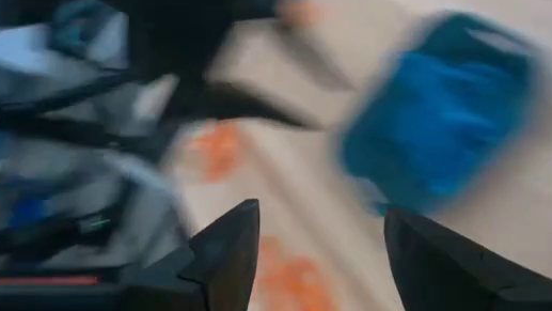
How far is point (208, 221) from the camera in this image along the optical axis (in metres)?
0.517

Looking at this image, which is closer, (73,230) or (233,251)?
(233,251)

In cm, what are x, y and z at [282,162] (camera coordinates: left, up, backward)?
(-0.9, -0.9, -42.9)

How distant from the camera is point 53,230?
70.4 centimetres

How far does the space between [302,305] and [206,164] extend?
274 mm

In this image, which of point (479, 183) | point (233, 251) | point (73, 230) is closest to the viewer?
point (233, 251)

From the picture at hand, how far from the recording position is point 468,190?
0.269m

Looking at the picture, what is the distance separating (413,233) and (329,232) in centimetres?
28.3

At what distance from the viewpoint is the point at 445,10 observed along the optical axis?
31.2 cm

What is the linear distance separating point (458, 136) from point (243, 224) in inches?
8.79

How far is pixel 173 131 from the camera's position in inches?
8.98

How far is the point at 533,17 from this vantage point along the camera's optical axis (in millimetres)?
259

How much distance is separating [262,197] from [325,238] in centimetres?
11.4

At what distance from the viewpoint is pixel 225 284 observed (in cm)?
6.9

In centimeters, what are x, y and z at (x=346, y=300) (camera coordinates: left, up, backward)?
(-6.8, -14.0, -32.9)

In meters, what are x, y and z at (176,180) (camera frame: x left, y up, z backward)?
(0.172, -0.043, -0.610)

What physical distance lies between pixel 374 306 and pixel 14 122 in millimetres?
569

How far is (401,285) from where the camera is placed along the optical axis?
3.57 inches

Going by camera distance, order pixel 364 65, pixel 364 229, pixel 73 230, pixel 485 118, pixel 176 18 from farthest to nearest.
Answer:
1. pixel 73 230
2. pixel 364 65
3. pixel 364 229
4. pixel 485 118
5. pixel 176 18

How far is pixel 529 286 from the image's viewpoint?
5.7 cm

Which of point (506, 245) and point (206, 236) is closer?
point (206, 236)

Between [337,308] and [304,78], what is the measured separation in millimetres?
264

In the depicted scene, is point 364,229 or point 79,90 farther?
point 79,90
